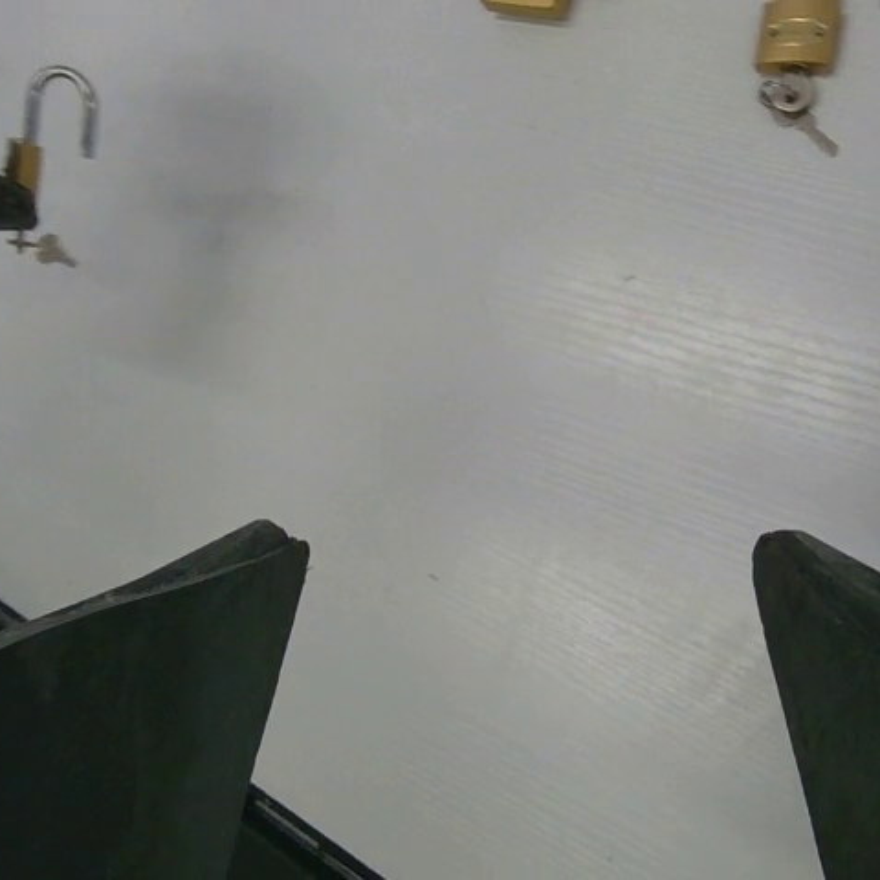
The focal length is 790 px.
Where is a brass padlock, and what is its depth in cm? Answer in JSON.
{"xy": [785, 44], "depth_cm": 30.9}
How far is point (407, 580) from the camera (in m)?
0.38
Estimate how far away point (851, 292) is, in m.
0.30
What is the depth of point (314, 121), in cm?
42.0
